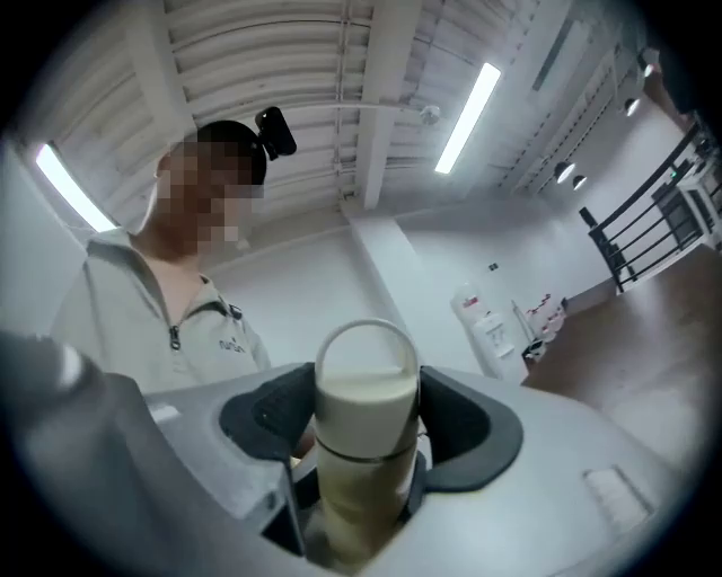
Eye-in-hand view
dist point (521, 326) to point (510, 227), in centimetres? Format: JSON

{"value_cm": 184}

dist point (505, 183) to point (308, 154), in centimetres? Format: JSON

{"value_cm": 380}

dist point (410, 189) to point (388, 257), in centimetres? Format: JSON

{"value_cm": 135}

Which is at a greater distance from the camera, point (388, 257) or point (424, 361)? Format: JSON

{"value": "point (388, 257)"}

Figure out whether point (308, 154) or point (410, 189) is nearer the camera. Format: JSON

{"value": "point (308, 154)"}

